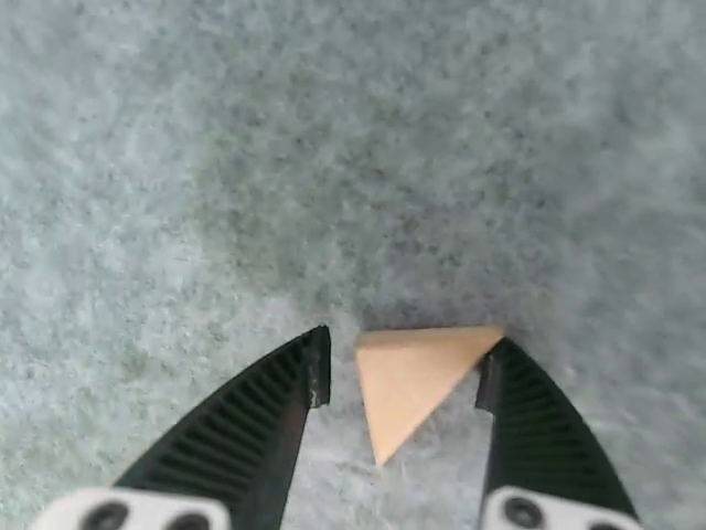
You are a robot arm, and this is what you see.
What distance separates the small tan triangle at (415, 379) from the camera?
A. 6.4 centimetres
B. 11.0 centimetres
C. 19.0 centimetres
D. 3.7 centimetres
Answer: B.
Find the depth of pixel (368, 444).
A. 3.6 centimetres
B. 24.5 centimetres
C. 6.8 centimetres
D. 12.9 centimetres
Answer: D.
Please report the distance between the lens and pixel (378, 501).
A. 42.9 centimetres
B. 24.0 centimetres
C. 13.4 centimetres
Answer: C.
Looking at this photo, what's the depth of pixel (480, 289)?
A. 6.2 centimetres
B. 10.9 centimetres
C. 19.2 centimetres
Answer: B.
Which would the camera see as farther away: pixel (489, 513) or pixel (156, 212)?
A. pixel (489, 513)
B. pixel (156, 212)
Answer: B.
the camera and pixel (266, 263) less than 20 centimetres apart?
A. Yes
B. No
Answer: A.
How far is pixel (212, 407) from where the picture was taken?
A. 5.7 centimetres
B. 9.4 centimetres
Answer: B.
